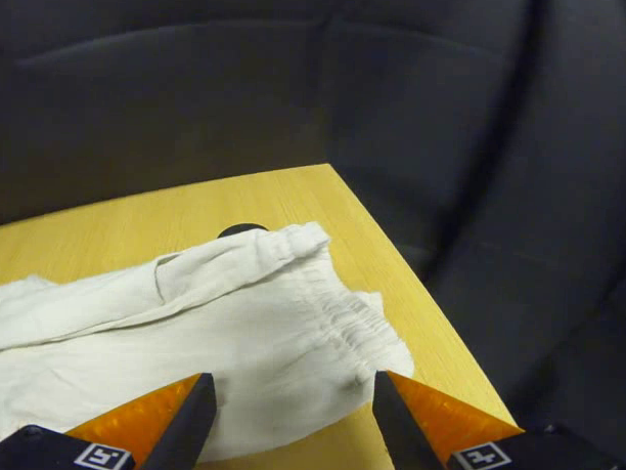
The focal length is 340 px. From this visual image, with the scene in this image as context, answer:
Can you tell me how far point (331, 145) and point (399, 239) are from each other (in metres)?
0.207

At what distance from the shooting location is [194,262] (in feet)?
0.735

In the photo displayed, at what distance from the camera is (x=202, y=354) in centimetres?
18.5

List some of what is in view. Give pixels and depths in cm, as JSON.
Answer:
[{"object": "trousers", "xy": [95, 343], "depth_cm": 18.2}, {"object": "gathered elastic waist", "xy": [351, 311], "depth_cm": 21.5}]

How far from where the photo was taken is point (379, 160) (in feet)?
1.465

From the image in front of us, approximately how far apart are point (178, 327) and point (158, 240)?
0.148 metres

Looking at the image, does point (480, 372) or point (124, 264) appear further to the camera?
point (124, 264)

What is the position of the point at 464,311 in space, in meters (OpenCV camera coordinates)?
(0.259, 0.146, 0.500)

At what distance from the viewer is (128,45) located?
229 mm

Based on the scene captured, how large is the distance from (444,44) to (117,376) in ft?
1.595

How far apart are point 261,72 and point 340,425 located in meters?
0.362

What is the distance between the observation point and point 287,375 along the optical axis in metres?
0.176

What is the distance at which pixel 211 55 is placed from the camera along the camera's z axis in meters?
0.274

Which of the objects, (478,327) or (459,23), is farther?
(478,327)

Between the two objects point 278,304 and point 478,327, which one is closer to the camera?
point 278,304

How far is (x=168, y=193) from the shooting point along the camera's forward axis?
0.401m

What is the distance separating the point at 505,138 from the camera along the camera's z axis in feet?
1.237

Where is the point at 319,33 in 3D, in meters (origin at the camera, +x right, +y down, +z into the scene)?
(0.011, -0.236, 0.280)
